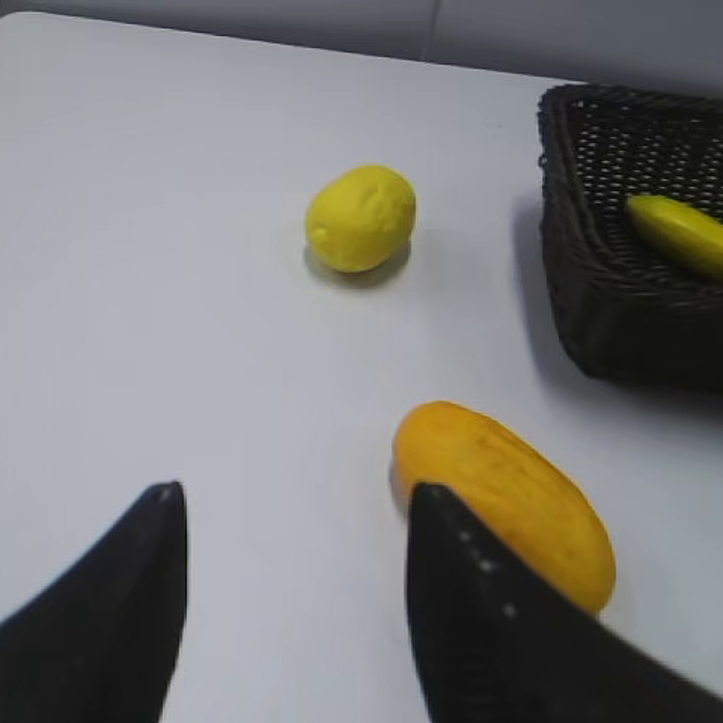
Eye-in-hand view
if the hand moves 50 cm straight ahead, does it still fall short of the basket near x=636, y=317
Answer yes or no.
No.
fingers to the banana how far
43.7 cm.
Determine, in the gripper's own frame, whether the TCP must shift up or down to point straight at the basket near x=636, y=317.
Down.
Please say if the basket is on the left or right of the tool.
Right.
